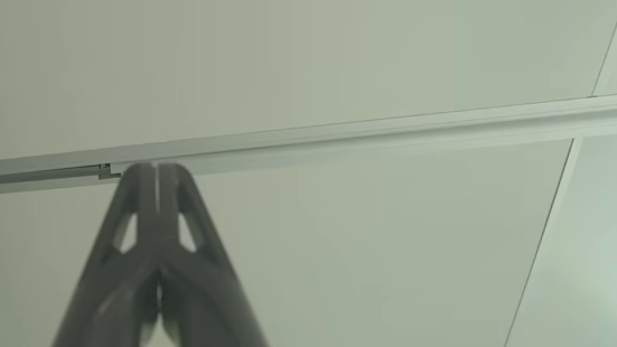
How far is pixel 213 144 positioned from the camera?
0.84 metres

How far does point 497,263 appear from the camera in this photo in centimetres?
119.8

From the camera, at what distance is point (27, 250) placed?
2.731 ft

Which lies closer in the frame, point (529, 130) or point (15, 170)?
point (15, 170)

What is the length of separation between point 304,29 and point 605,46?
509 millimetres

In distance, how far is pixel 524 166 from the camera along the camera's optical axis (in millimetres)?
1080

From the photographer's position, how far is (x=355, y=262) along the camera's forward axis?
108.0 centimetres

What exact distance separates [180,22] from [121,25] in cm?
8.2

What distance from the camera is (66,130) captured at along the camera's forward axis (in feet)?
2.44

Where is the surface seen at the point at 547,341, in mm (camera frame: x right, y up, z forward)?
(516, -372, 1383)

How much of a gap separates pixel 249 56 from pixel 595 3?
0.54 meters

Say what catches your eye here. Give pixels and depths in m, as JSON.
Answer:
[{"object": "metal strip", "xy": [402, 128], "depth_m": 0.943}]

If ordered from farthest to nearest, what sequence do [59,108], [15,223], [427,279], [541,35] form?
[427,279] → [541,35] → [15,223] → [59,108]

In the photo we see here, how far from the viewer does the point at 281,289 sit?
1.06 m

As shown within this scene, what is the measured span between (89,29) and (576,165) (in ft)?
2.90

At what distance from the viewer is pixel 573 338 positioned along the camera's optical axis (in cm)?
140.1

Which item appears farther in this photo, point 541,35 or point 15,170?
point 541,35

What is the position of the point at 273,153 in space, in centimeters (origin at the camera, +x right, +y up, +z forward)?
(-5.5, 3.3, 88.8)
